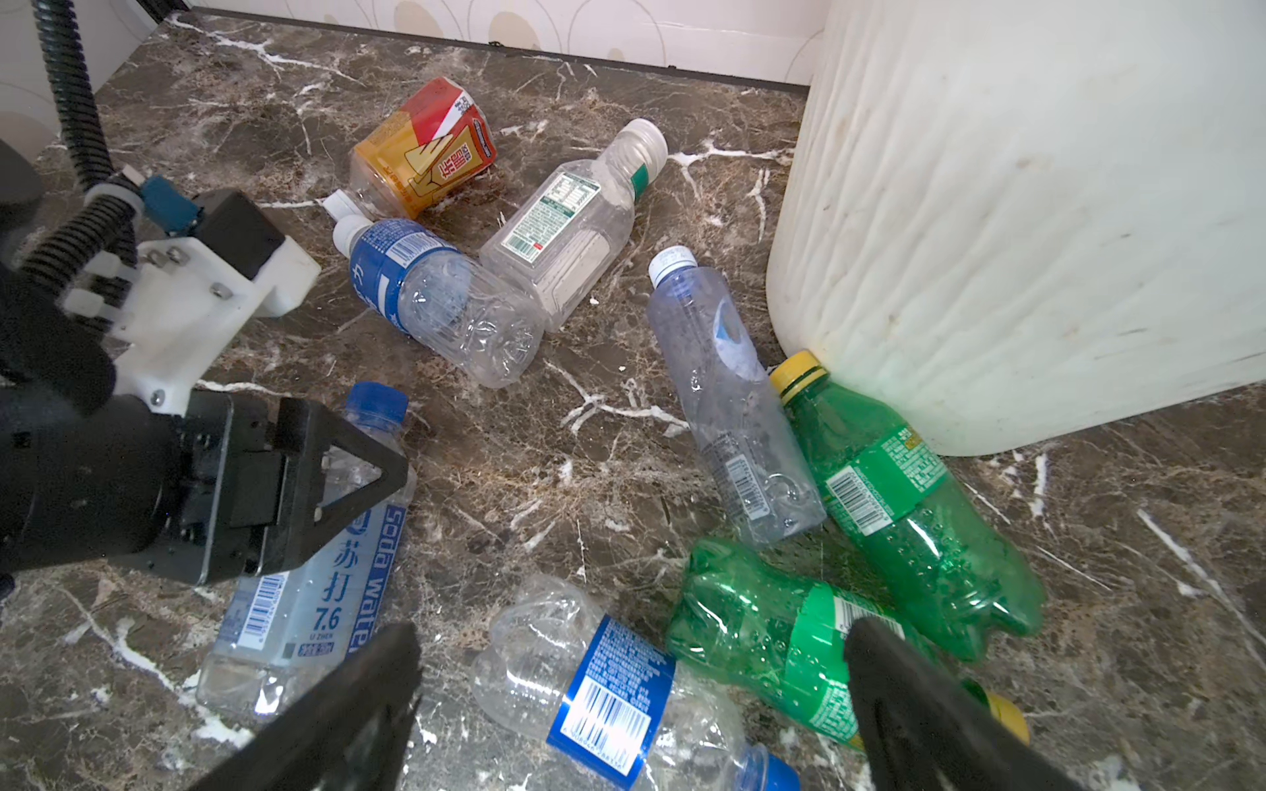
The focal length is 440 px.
If you convert top-origin pixel y to y-up coordinates using y' = height - y, which has the smaller y', the green bottle at (964,586) or the blue-labelled bottle at (437,294)? Answer: the green bottle
Want the green bottle at (964,586) farther from the image centre? Push it from which side, right or left? Answer: left
From the camera's view, which side of the green bottle at (964,586) should you push, left or right, to slide it toward the blue-labelled bottle at (437,294)? Answer: right
